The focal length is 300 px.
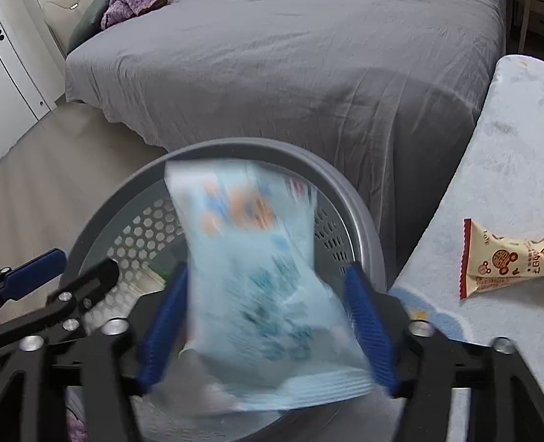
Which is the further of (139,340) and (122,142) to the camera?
(122,142)

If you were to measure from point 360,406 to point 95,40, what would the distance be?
154.8cm

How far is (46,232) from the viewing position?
1011 millimetres

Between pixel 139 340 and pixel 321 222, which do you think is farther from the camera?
pixel 321 222

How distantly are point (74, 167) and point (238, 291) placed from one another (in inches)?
60.69

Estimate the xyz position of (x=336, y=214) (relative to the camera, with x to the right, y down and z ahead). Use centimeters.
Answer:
(4.5, -0.4, 20.7)

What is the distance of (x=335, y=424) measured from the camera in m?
0.132

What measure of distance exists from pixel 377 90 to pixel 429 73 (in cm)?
6.5

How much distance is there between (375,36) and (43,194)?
1.582 metres

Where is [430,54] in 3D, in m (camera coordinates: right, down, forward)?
(0.182, -0.185, 0.267)

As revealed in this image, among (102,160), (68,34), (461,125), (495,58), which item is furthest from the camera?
(68,34)

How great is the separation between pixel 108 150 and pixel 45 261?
1.306 m

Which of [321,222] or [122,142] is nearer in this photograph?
[321,222]

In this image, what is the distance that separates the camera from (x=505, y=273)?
136 mm

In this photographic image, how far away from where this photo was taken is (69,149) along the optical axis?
1416 mm

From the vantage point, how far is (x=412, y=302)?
16.3 cm

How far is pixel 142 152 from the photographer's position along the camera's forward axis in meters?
1.144

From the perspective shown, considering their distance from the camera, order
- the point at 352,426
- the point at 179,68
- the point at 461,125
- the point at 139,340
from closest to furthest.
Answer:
the point at 139,340 < the point at 352,426 < the point at 461,125 < the point at 179,68

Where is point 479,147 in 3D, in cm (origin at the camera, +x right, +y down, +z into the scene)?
(18.8, -6.3, 21.8)

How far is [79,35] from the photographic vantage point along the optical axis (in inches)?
47.63

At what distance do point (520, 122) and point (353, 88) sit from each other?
0.190m

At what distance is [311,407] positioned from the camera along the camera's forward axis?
122 mm

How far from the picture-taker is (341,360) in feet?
0.359
